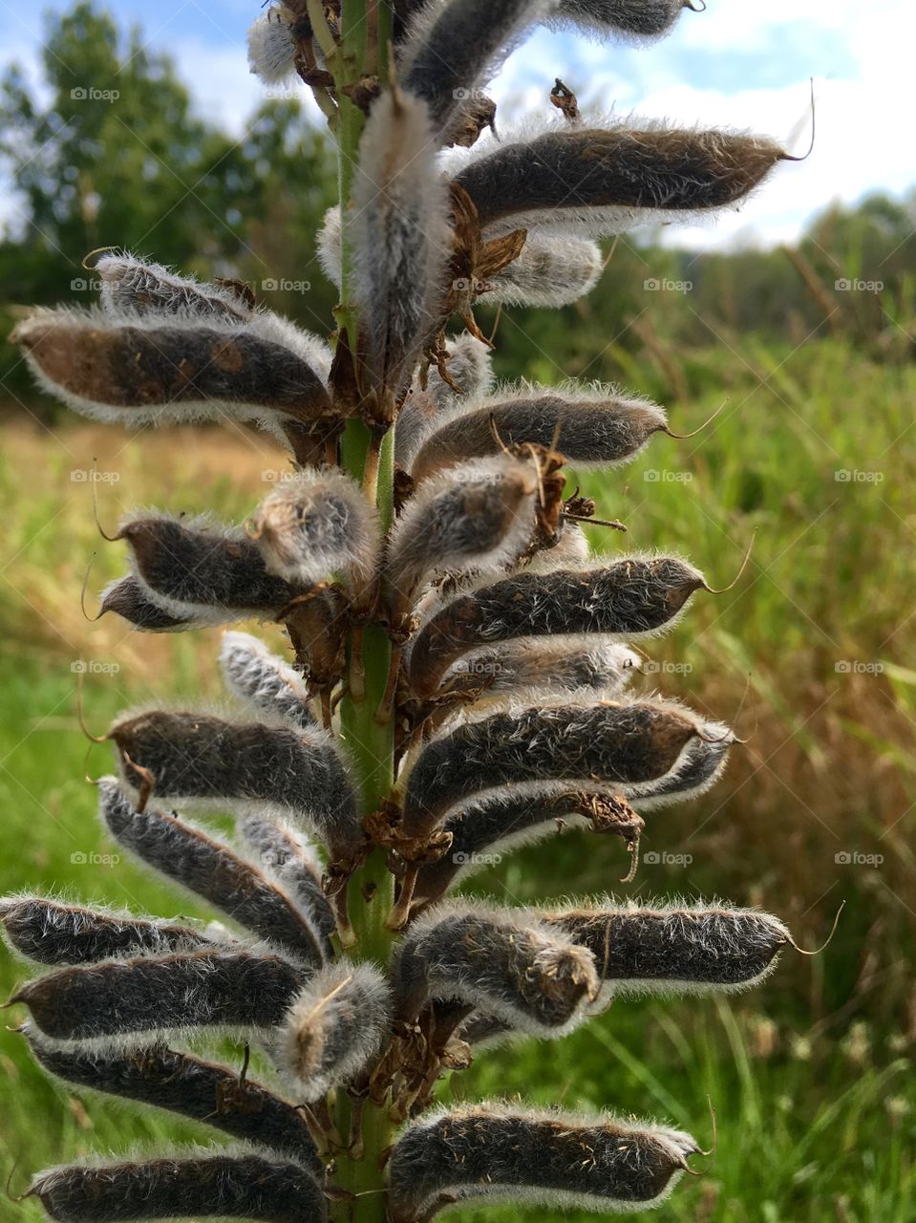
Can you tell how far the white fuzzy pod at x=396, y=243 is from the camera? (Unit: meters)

The white fuzzy pod at x=396, y=243 sits about 0.184 m away.

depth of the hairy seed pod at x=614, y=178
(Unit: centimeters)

Looks like 20.1 cm.

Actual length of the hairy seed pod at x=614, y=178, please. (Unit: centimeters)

Around 4.1 cm long.

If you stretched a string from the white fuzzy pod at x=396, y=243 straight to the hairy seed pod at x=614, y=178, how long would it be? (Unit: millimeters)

About 34 mm, straight-line.

